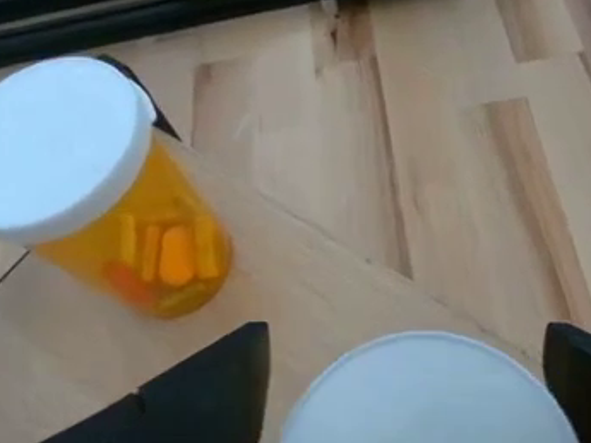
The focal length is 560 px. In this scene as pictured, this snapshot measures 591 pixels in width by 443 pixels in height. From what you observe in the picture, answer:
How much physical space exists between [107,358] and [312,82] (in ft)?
0.923

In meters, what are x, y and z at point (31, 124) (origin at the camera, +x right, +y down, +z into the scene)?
(-0.057, -0.021, 0.129)

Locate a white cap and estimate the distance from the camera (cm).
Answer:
[420, 438], 7.4 cm

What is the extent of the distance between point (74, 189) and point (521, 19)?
366 mm

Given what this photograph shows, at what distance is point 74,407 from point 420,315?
0.104 meters

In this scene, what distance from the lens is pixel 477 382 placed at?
7.7 centimetres

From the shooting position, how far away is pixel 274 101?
406 mm

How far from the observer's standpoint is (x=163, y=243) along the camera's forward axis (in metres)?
0.150

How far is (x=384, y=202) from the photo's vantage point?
0.342 meters

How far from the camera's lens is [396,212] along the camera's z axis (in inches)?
13.27

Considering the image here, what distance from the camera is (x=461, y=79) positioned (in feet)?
1.227

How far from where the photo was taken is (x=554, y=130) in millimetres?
337

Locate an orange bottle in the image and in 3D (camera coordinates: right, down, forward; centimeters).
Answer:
[89, 177], at (-4.1, -0.9, 11.8)

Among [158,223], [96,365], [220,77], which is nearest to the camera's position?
[158,223]

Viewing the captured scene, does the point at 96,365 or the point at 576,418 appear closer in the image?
the point at 576,418

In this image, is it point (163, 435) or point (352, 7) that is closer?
point (163, 435)

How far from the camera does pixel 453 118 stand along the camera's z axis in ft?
1.182

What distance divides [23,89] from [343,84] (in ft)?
0.944

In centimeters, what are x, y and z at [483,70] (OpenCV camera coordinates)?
(13.0, -10.4, 37.3)
